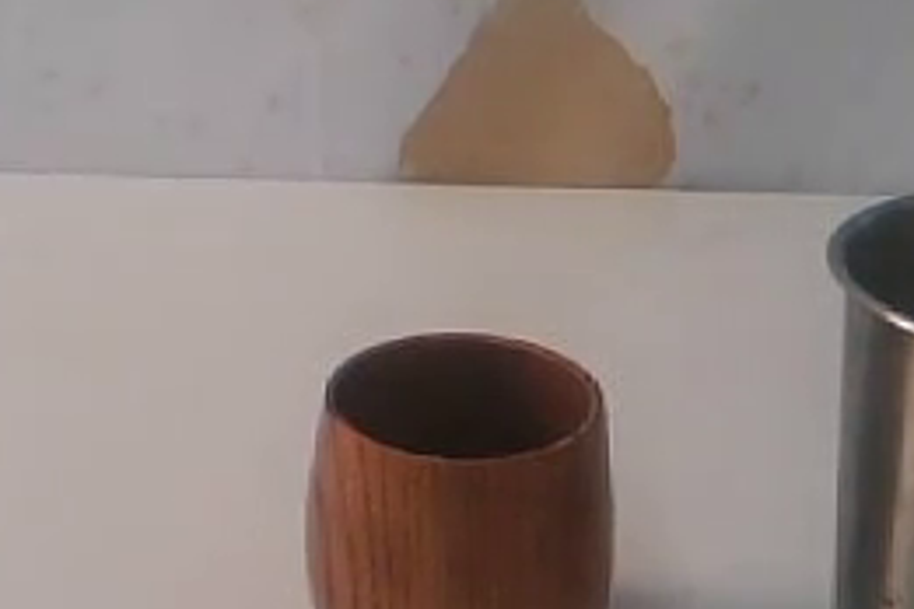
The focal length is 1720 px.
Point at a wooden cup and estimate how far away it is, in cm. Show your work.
Location: (460, 481)
Endpoints: (309, 525), (611, 525)
Apparent span = 611 - 309 = 302 px
Physical span: about 7.2 cm
Depth = focal length * physical span / apparent span = 1720 * 7.2 / 302 = 41.0 cm
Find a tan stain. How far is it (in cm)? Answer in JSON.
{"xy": [548, 99], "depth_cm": 68.4}
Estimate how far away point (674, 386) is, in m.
0.568
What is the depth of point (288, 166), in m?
0.714
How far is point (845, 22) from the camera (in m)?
0.652
